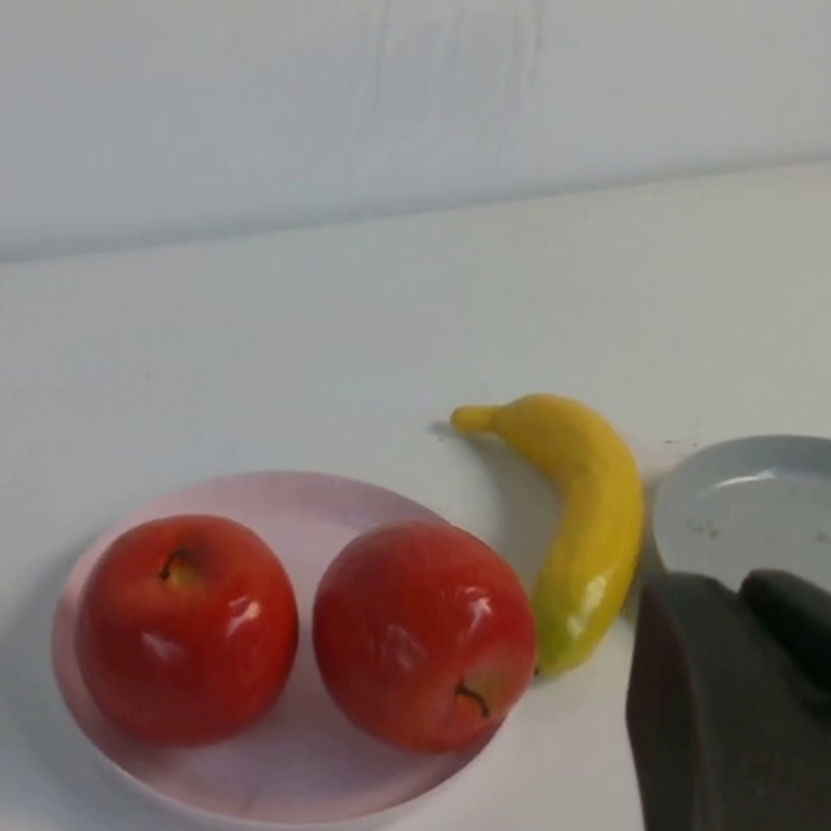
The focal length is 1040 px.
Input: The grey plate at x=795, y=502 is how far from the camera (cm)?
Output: 51.9
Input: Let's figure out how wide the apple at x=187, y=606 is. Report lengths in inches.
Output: 3.0
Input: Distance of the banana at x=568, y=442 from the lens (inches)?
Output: 20.0
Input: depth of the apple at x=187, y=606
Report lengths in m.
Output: 0.349
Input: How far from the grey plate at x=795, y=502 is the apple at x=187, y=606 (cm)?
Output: 32.6
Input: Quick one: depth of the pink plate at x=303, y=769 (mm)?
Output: 382
